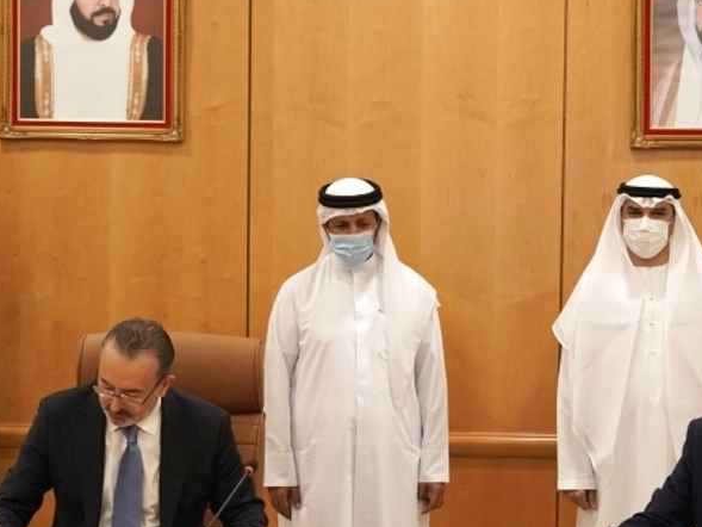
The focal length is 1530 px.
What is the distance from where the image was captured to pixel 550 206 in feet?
16.8

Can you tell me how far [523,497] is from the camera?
5160 millimetres

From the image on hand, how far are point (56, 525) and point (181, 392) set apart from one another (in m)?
0.42

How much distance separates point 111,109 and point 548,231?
155 cm

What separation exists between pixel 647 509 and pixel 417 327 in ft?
4.21

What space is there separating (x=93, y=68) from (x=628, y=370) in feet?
6.85

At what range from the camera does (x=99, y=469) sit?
139 inches

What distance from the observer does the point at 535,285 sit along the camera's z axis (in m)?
5.14

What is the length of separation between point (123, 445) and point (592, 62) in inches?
90.8

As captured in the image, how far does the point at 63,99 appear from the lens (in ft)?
17.3

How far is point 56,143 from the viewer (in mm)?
5294

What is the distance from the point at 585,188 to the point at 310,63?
1.02 meters

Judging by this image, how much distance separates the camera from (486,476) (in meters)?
5.17

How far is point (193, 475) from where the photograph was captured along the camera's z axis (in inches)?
140

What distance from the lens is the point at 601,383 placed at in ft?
15.1

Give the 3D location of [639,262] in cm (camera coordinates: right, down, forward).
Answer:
(89, 0, 468)

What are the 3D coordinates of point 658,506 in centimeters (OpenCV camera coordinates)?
(70, 55, 346)

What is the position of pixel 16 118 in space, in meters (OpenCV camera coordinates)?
(-1.15, -0.50, 5.29)
